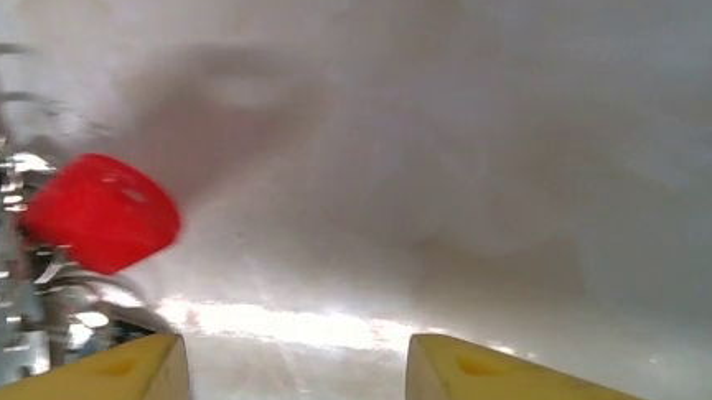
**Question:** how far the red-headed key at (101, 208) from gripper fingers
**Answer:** approx 5.0 centimetres

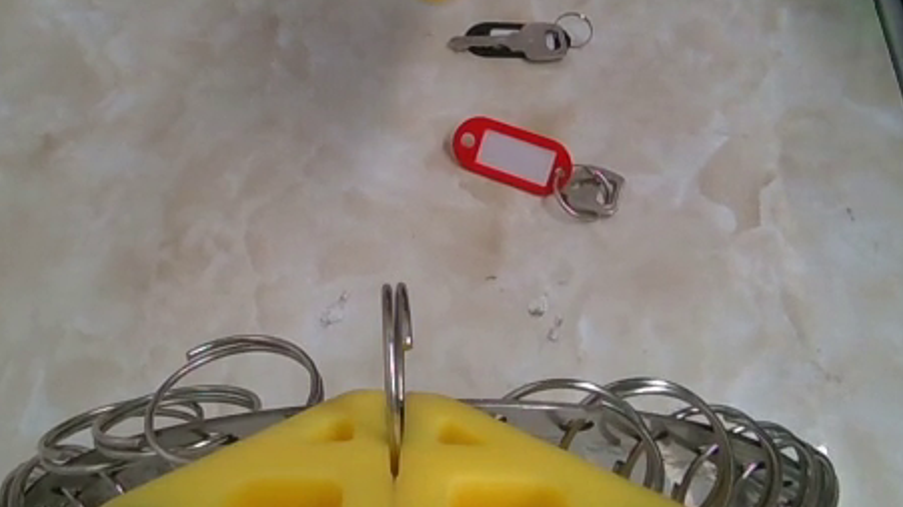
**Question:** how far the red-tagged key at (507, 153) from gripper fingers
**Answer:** approx 22.7 centimetres

